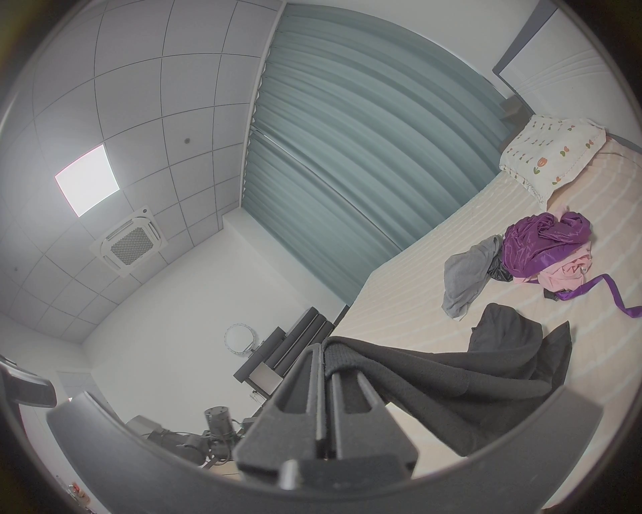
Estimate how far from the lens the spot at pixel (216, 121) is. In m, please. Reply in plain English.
Relative to the camera, the spot at pixel (216, 121) sits at a depth of 1.525m.

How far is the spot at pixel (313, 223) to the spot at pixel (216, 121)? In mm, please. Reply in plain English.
The spot at pixel (216, 121) lies at a distance from the spot at pixel (313, 223) of about 1834mm.

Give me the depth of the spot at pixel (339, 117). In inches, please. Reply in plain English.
From the lens, the spot at pixel (339, 117) is about 53.2in away.

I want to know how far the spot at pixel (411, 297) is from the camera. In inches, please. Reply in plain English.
In camera coordinates, the spot at pixel (411, 297) has a depth of 32.1in.

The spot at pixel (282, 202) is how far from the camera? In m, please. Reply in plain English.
Looking through the camera, the spot at pixel (282, 202) is about 2.534m away.

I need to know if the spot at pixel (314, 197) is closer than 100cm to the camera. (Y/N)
N

